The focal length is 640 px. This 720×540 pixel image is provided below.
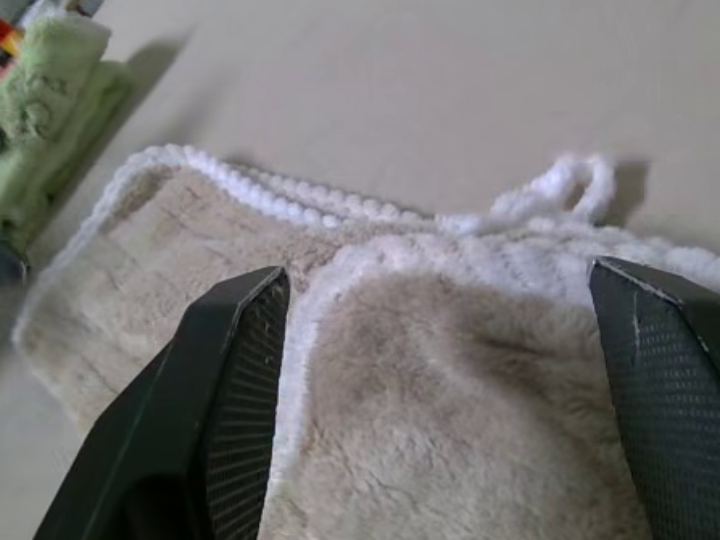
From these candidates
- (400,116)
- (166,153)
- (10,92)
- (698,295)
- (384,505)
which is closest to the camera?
(698,295)

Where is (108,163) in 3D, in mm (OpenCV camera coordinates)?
(-148, -63, 378)

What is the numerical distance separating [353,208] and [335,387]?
72 mm

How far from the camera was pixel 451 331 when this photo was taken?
119mm

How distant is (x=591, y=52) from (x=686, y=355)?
4.44 inches

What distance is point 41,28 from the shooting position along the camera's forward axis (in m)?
0.382

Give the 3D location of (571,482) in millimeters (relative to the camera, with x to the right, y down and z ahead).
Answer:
(30, 31, 92)

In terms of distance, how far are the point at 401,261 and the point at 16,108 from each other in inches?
13.42

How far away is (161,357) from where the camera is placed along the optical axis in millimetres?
74

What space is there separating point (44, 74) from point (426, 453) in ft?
1.237

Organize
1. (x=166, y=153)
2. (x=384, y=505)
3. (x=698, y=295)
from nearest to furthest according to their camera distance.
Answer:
1. (x=698, y=295)
2. (x=384, y=505)
3. (x=166, y=153)

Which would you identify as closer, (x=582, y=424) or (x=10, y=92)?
(x=582, y=424)

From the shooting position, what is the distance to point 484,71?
185 millimetres

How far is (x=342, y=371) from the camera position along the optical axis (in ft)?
0.419

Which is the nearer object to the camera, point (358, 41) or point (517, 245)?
point (517, 245)

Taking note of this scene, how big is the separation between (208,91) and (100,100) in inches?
5.11

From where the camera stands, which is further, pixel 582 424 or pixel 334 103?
pixel 334 103

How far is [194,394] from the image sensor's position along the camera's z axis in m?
0.067

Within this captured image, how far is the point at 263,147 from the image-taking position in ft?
0.822

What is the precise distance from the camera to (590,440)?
95mm

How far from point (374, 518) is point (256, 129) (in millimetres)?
190

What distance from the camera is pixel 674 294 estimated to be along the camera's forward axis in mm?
78

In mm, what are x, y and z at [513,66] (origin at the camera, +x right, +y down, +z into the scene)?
(44, -58, 178)
